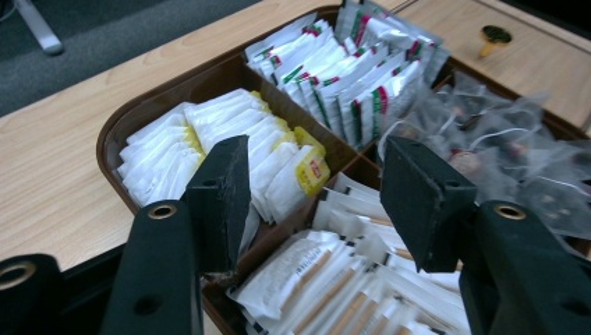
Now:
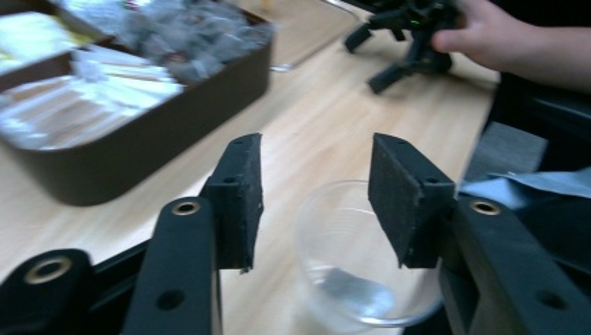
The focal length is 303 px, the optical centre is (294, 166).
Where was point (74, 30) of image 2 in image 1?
[285, 115]
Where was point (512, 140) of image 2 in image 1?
out of view
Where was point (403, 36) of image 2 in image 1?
out of view
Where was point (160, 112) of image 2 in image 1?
out of view
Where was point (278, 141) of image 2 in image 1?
out of view
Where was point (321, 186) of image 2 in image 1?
out of view
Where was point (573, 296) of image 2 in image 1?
on the gripper
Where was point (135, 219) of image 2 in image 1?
out of view
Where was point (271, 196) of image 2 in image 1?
out of view
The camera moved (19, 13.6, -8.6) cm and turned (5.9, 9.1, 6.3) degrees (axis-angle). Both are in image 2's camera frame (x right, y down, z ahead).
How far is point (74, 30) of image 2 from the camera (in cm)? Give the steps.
Same point in image 1: (285, 115)
Lens distortion: small
Corrected for the turn = (285, 115) rotated by (-5.9, -9.1, -6.3) degrees = (233, 150)
Disparity in x = 233 - 74 = 159 px
Pixels from centre = 233 - 294 = -61 px
Depth = (focal length * move right - pixels from centre * move ahead) / disparity = (303 * 19 - (-61) * (-8.6)) / 159 = (5757 - 524.6) / 159 = 5232.4 / 159 = 32.9 cm
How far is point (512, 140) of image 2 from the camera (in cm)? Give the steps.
Same point in image 1: out of view, so can't triangulate
Depth: about 131.0 cm
